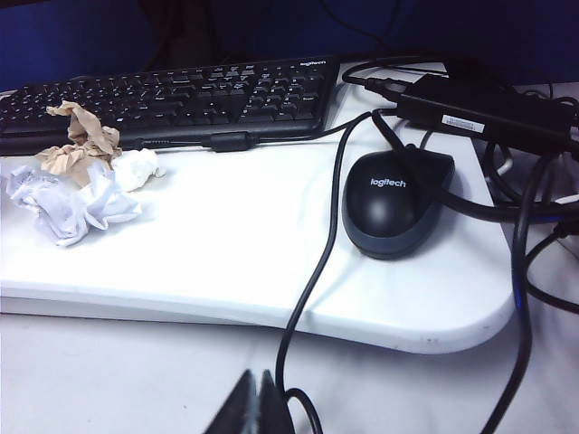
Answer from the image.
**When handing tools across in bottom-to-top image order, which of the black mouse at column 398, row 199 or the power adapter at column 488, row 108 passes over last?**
the power adapter

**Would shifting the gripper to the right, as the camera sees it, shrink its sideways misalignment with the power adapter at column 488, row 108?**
yes

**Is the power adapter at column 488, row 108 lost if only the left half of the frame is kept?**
yes

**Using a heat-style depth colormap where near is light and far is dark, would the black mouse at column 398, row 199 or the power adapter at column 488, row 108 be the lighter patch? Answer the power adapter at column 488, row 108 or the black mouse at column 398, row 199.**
the black mouse

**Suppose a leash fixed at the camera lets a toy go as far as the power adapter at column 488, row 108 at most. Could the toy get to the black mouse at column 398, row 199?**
yes

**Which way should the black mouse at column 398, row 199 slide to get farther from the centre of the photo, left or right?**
right

